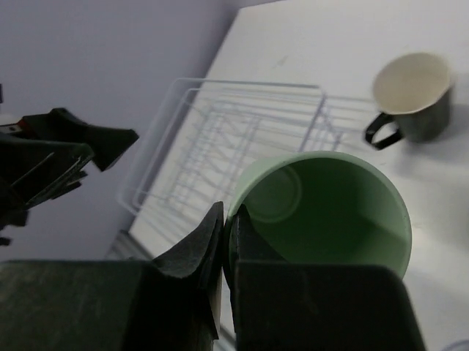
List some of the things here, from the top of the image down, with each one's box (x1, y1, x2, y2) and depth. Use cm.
black and white mug: [364, 53, 453, 150]; 33.2 cm
white wire dish rack: [118, 78, 342, 244]; 70.3 cm

